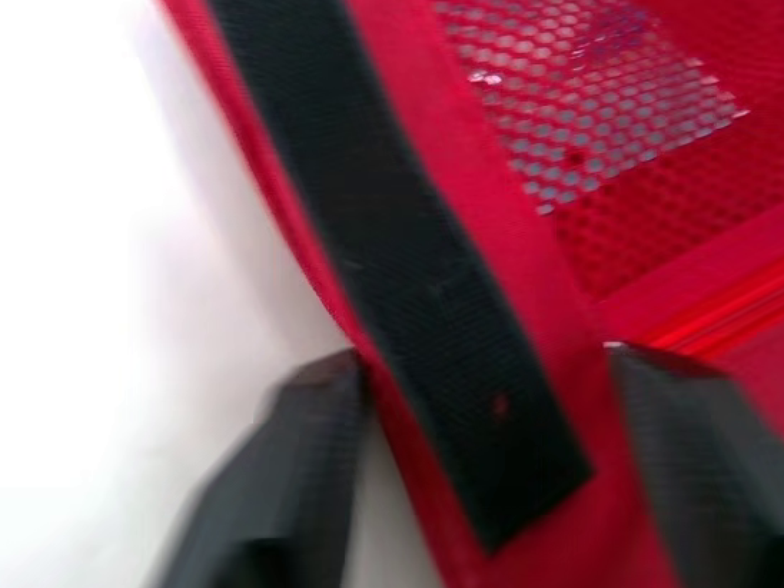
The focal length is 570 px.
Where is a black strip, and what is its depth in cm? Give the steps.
Location: (428, 301)
Endpoints: (335, 267), (446, 207)
Apparent span = √((446 - 335)² + (267 - 207)²) = 126 px
Physical span ≈ 2.1 cm
Distance = focal length × physical span / apparent span = 570 × 2.1 / 126 = 9.5 cm
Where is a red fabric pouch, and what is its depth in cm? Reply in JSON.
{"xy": [654, 145], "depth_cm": 11.2}
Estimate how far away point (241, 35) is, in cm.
9.4
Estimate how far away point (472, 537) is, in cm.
8.6
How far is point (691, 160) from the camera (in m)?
0.113
